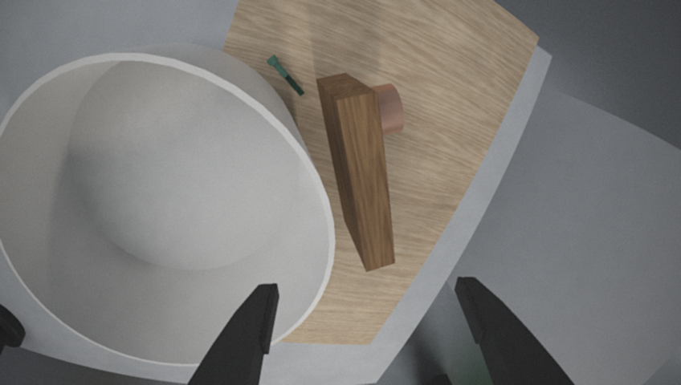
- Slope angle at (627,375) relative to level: 90°
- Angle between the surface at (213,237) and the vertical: 90°
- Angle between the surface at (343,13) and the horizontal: 0°
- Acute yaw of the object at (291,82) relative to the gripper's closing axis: 54°
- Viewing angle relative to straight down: 33°
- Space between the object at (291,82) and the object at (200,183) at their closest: 0.01 meters
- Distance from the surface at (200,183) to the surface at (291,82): 0.11 meters
